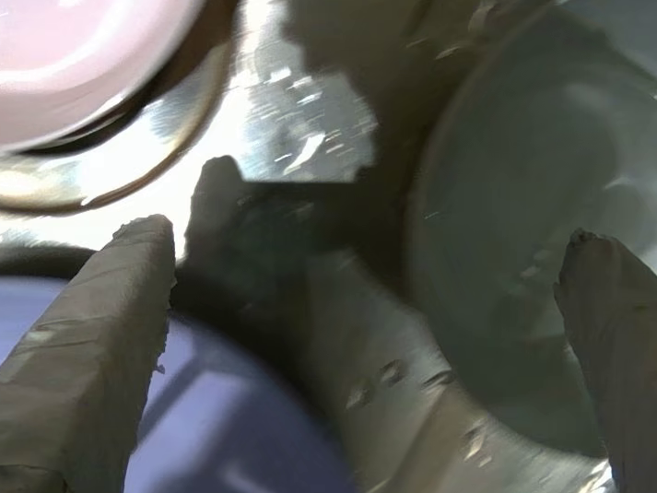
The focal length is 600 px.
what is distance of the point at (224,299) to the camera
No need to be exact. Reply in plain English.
The point at (224,299) sits 19cm from the camera.
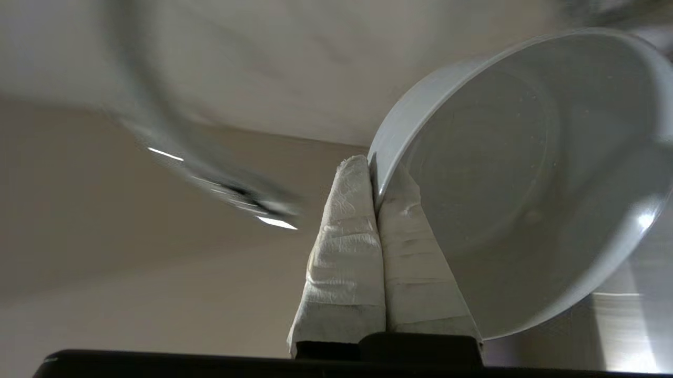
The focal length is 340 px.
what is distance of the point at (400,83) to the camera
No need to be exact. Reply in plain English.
The point at (400,83) sits 48cm from the camera.
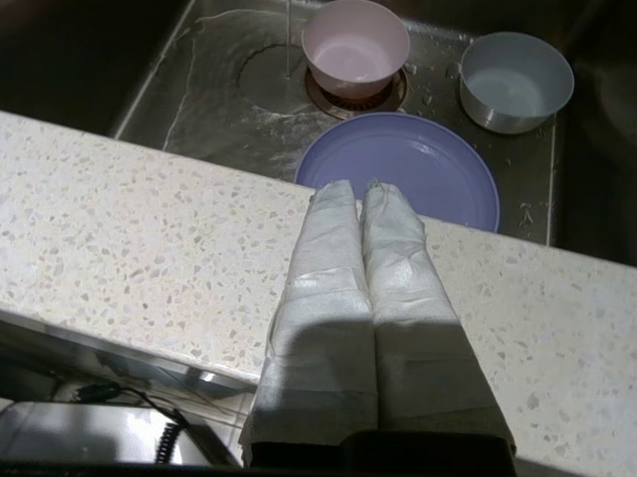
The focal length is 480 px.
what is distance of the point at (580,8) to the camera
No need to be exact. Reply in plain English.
The point at (580,8) sits 54cm from the camera.
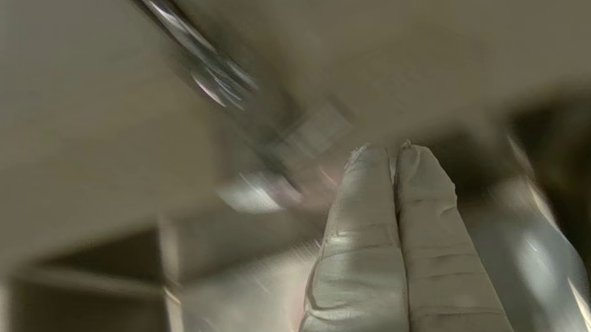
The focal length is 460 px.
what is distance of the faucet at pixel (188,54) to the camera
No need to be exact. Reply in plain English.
The faucet at pixel (188,54) sits 27cm from the camera.
